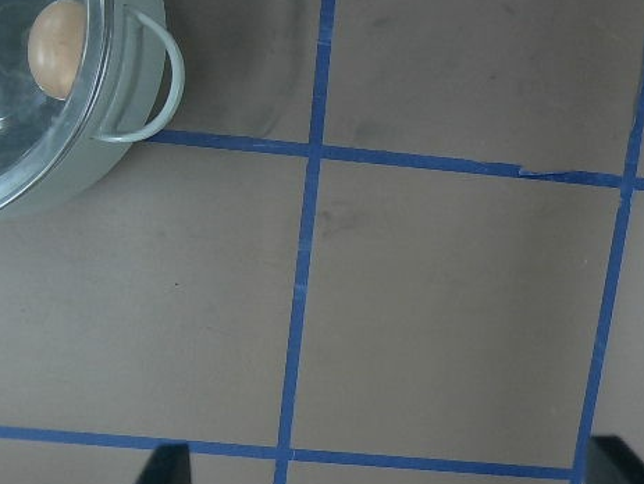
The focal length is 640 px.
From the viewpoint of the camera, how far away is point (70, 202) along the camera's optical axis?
47.4 cm

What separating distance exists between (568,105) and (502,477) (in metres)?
0.30

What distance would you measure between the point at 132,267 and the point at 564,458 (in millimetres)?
371

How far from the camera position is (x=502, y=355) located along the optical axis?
0.50 meters

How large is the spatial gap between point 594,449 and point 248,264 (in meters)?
0.37

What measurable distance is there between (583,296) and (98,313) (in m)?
0.37

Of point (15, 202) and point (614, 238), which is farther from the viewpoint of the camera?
point (614, 238)

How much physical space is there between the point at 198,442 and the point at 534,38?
399 mm

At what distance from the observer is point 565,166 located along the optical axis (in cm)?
47.4

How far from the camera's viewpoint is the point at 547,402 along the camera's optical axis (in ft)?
1.68

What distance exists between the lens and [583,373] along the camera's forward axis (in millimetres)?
506

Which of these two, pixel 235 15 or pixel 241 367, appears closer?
pixel 235 15

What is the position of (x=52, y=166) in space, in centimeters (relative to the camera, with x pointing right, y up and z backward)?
(-14.1, 4.0, -33.9)

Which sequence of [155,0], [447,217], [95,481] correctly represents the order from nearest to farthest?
[155,0], [447,217], [95,481]

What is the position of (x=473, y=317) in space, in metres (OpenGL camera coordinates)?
(0.117, -0.058, -0.496)

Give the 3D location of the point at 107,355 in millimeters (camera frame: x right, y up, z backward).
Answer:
(-163, -86, -498)

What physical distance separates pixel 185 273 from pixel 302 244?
0.296ft

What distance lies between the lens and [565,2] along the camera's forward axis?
17.74 inches

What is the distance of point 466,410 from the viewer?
51.1 centimetres

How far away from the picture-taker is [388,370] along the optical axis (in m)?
0.50

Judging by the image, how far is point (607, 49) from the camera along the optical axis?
458 mm

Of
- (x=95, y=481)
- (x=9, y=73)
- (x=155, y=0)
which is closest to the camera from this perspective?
(x=155, y=0)

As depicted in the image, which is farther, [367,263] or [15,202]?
[367,263]
